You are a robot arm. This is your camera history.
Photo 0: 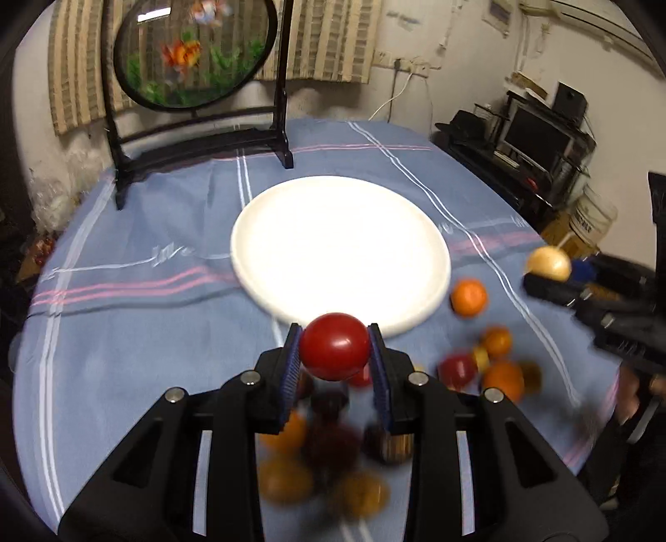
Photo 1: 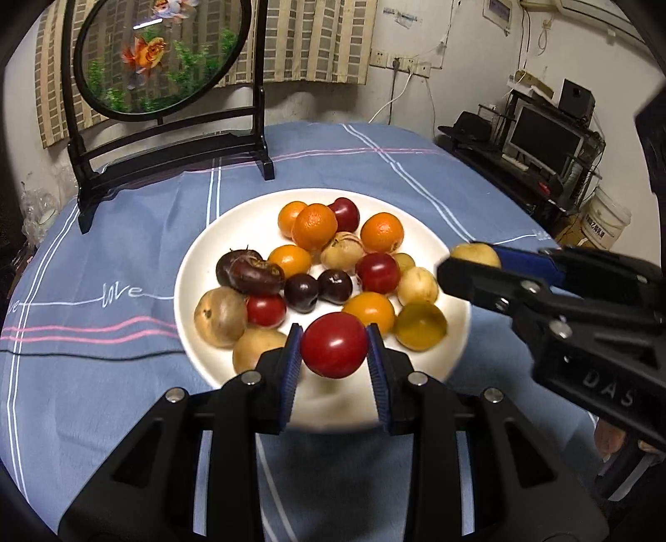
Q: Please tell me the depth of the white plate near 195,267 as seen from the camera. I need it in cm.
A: It's about 20.5 centimeters away.
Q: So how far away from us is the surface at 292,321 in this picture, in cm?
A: The depth is 20.5 centimeters.
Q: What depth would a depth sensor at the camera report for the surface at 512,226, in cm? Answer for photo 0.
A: 40.1 centimeters or so.
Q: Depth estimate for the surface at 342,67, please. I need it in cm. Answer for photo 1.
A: About 76.7 centimeters from the camera.
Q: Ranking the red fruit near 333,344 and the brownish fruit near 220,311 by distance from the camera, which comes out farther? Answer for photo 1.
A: It would be the brownish fruit.
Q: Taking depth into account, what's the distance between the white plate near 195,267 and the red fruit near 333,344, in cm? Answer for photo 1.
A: Just about 16.3 centimeters.
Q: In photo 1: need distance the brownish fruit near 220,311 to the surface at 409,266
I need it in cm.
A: Best guess: 16.2 centimeters.
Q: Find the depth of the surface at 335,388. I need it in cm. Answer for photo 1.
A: 16.8 centimeters or so.
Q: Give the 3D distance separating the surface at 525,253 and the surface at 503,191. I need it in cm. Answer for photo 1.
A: My estimate is 104.5 centimeters.
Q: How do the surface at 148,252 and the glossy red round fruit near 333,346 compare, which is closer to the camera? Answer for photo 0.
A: That would be the glossy red round fruit near 333,346.
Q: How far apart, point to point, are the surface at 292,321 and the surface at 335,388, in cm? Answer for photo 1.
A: Just about 6.7 centimeters.
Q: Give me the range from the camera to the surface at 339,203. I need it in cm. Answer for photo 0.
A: 36.4 centimeters from the camera.
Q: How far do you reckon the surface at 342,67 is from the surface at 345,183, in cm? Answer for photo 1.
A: My estimate is 73.8 centimeters.
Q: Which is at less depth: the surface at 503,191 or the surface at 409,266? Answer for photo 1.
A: Should be the surface at 409,266.
